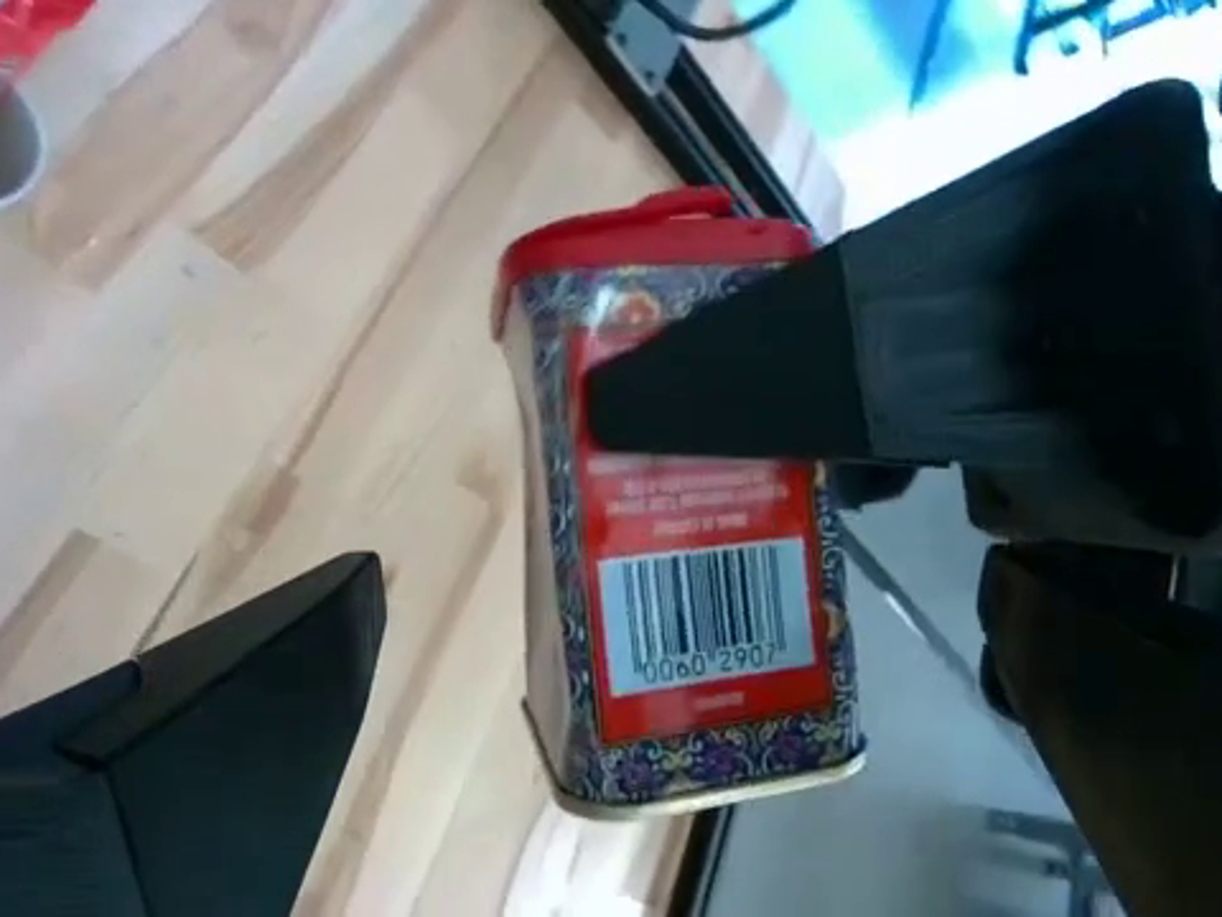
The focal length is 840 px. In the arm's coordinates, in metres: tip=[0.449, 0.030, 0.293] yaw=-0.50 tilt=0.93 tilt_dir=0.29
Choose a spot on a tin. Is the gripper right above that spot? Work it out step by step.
Tin: pixel (693, 520)
Where the gripper would land: (672, 595)
Error right in the picture: about 0.001 m
Error up in the picture: about 0.010 m
Picture right, in the arm's axes = (cos(yaw), sin(yaw)) = (cos(-0.50), sin(-0.50)) = (0.878, -0.479)
Picture up, in the arm's axes = (-sin(yaw), cos(yaw)) = (0.479, 0.878)
Move = error right * picture right + error up * picture up = 0.001 * (0.878, -0.479) + 0.010 * (0.479, 0.878) = (0.006, 0.008) m
Target = tip + move = (0.449, 0.030) + (0.006, 0.008) = (0.455, 0.038) m
Length of the move = sqrt(0.006^2 + 0.008^2) = 0.010 m
Lined up (within 0.02 m)? 0.010 < 0.02, so yes
